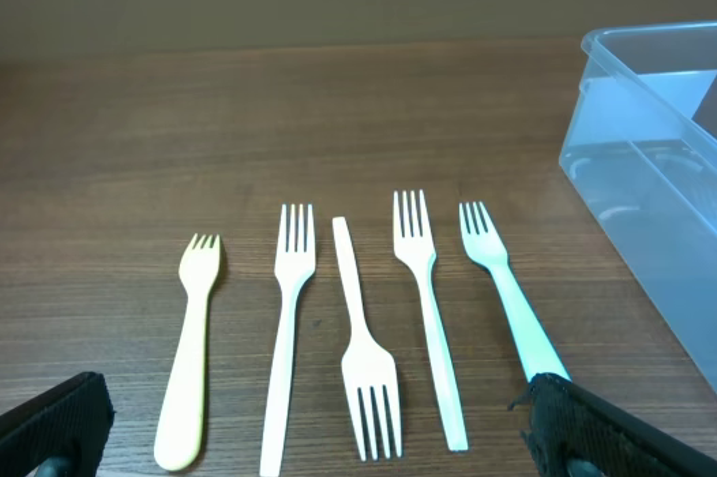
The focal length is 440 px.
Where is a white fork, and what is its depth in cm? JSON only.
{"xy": [413, 239], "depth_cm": 30.5}
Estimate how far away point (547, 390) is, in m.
0.09
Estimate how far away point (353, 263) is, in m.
0.29
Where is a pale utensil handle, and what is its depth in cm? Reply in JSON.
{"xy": [438, 346], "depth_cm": 24.7}
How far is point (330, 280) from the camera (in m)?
0.29
